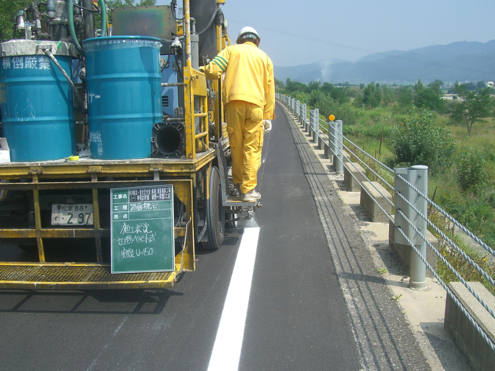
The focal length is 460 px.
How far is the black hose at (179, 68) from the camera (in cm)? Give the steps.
Endpoints: (176, 53), (182, 80)
Actual size ≈ 29.3 cm
Size in pixels = √((182 − 176)² + (80 − 53)²) = 28 px
Depth = focal length × actual size ÷ size in pixels = 460 × 29.3 ÷ 28 = 481.4 cm
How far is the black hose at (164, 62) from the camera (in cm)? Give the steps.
Endpoints: (169, 53), (161, 72)
Actual size ≈ 23.3 cm
Size in pixels = √((169 − 161)² + (72 − 53)²) = 21 px
Depth = focal length × actual size ÷ size in pixels = 460 × 23.3 ÷ 21 = 510.4 cm
